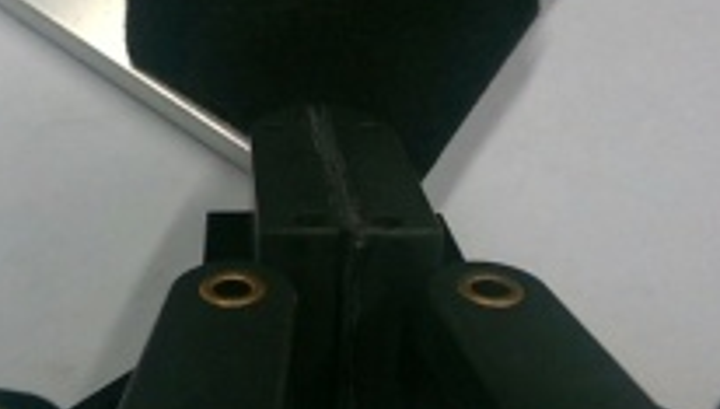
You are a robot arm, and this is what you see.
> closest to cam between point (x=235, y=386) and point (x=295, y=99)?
Between point (x=295, y=99) and point (x=235, y=386), the nearer to the camera turns out to be point (x=235, y=386).
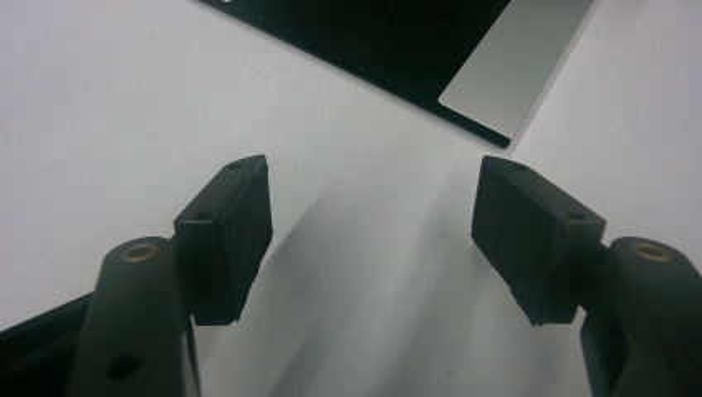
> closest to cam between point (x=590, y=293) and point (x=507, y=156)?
Between point (x=507, y=156) and point (x=590, y=293), the nearer to the camera turns out to be point (x=590, y=293).
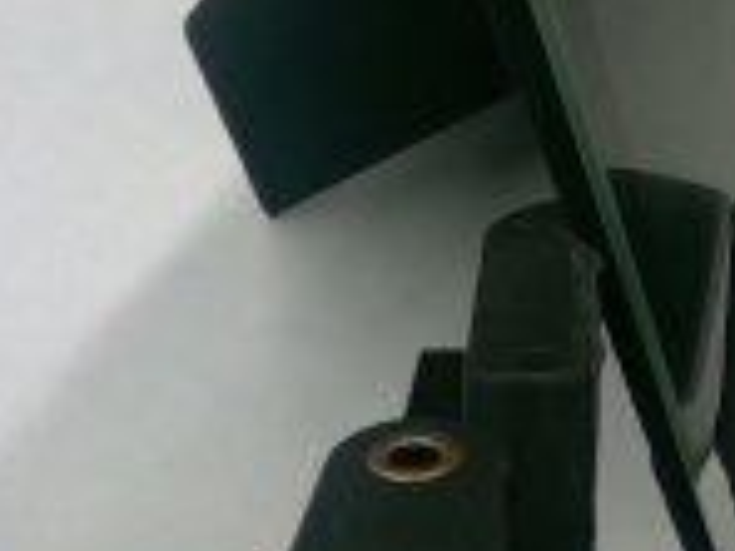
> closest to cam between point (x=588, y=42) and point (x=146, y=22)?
Between point (x=146, y=22) and point (x=588, y=42), the nearer to the camera turns out to be point (x=588, y=42).
